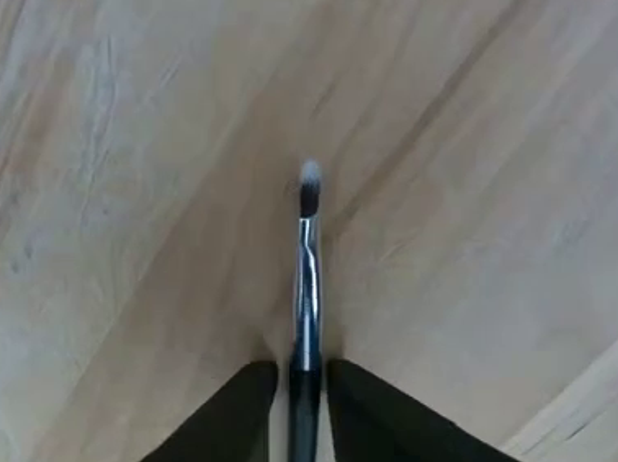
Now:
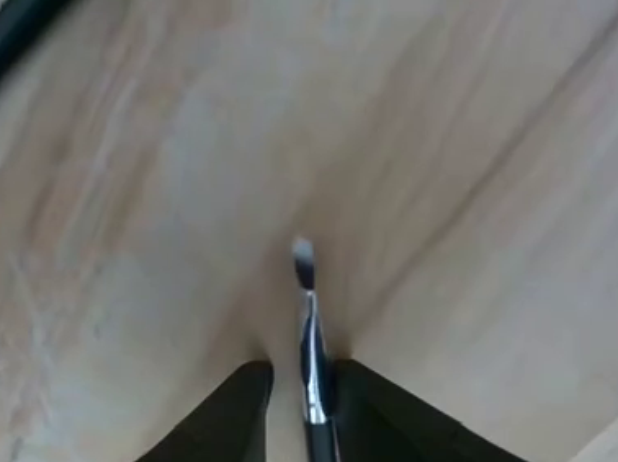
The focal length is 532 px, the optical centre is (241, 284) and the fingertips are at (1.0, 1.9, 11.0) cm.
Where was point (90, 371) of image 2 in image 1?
[11, 311]
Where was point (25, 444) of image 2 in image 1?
out of view
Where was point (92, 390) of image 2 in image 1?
[15, 330]
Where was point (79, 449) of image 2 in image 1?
[4, 401]
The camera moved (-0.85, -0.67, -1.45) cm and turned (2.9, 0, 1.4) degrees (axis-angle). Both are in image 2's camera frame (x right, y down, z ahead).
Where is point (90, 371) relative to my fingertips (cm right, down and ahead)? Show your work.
Match in image 1: (11, 311)
Lens distortion: small
With the camera's turn undone = (11, 311) rotated by (-2.9, 0, -1.4) degrees = (11, 344)
Parallax in x = 11 - 90 = -79 px
Pixels from centre = 11 - 241 = -230 px
Depth = (focal length * move right - pixels from centre * move ahead) / parallax = (532 * (-0.85) - (-230) * (-1.45)) / (-79) = (-452.2 - 333.5) / (-79) = -785.7 / (-79) = 9.9 cm
Right of the camera = (x - centre x) * depth / focal length = (90 - 241) * 9.9 / 532 = -2.8 cm
Down from the camera = (y - centre y) * depth / focal length = (371 - 284) * 9.9 / 532 = 1.6 cm
From the fingertips = (right, down, depth) - fingertips = (-2.8, 1.6, 9.9) - (1.0, 1.9, 11.0) = (-3.8, -0.3, -1.1) cm
Between the fingers? maybe
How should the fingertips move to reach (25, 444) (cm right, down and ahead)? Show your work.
Match in image 1: out of view, so can't triangulate
Depth ~ 10.5 cm
Right of the camera = (x - centre x) * depth / focal length = (25 - 241) * 10.5 / 532 = -4.3 cm
Down from the camera = (y - centre y) * depth / focal length = (444 - 284) * 10.5 / 532 = 3.2 cm
From the fingertips = (right, down, depth) - fingertips = (-4.3, 3.2, 10.5) - (1.0, 1.9, 11.0) = (-5.3, 1.3, -0.5) cm
Between the fingers? no
